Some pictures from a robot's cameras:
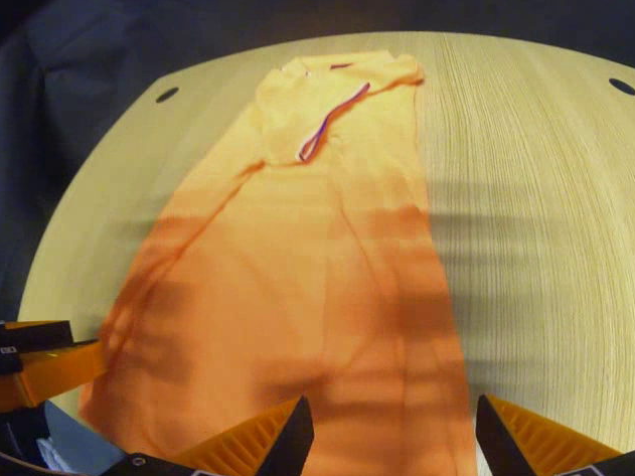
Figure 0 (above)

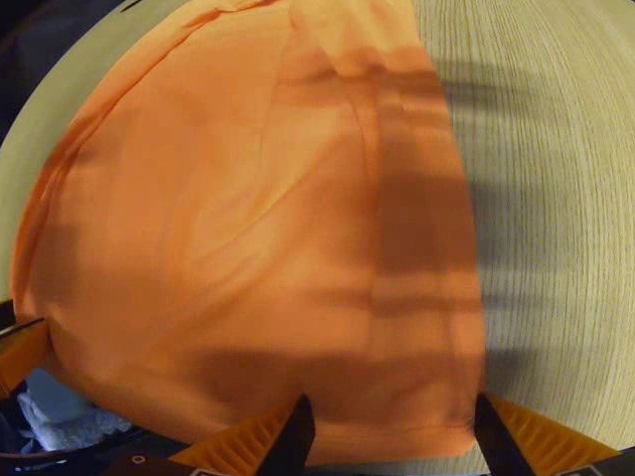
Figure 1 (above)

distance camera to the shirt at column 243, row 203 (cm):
14.6
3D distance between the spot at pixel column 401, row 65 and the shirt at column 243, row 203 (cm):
11.8
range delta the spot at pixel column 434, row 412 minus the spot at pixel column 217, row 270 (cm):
-2.9
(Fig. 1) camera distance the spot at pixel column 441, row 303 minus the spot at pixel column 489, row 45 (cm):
-2.6
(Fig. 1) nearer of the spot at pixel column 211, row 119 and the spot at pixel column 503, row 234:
spot at pixel column 503, row 234
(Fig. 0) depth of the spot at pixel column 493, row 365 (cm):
16.5
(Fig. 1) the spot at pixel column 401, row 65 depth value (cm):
15.2
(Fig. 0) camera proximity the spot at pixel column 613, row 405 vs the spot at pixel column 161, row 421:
spot at pixel column 613, row 405
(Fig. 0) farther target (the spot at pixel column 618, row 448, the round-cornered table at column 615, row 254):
round-cornered table at column 615, row 254
